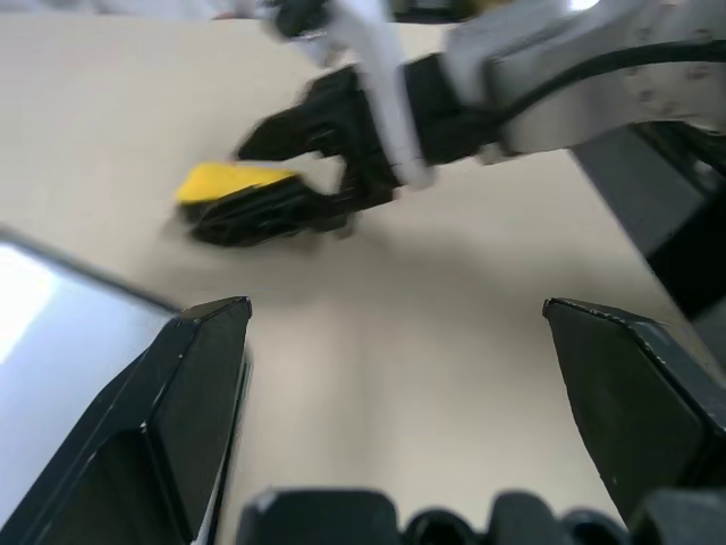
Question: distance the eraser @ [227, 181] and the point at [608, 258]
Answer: Estimated: 210 mm.

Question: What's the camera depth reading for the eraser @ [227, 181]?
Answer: The eraser @ [227, 181] sits about 234 mm away.

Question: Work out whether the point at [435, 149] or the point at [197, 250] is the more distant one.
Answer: The point at [197, 250] is further away.

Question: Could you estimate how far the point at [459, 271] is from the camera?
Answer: The camera is 228 mm from the point at [459, 271].

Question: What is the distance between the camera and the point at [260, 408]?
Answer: Looks like 172 mm.

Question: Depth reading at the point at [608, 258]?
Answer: Looks like 245 mm.

